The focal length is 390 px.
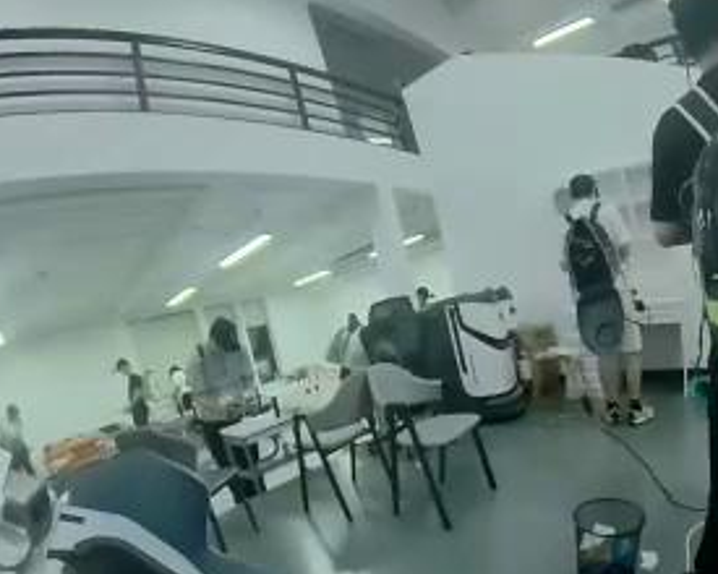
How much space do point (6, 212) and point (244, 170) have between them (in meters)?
2.014

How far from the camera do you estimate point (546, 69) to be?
4138mm

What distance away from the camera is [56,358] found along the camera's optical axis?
5.482 meters

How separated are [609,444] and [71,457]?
721.0cm

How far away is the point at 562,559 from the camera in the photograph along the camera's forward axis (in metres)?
1.349

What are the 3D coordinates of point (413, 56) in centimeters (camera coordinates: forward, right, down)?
(700.0, 100.6, -412.1)

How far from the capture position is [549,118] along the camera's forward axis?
4.125 meters

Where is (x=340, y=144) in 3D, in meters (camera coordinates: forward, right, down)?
(4.125, -0.168, -1.455)

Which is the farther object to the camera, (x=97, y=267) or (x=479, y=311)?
(x=97, y=267)

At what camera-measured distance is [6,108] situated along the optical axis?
2376mm

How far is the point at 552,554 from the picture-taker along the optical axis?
4.607ft

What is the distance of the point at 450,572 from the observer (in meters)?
1.436

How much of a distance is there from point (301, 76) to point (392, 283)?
98.14 inches

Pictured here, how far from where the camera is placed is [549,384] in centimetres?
394.7

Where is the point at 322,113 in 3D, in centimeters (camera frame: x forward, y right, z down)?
(446.7, -37.3, -194.8)

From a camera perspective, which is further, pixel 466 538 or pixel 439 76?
pixel 439 76

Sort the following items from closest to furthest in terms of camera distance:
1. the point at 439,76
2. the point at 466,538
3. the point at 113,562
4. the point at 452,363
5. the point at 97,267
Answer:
the point at 113,562 < the point at 466,538 < the point at 452,363 < the point at 97,267 < the point at 439,76

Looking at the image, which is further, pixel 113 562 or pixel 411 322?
pixel 411 322

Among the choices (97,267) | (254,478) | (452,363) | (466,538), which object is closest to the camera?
(466,538)

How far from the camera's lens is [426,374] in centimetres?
342.7

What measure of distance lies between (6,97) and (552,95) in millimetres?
4939

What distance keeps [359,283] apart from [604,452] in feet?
17.646

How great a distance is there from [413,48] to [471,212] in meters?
3.803
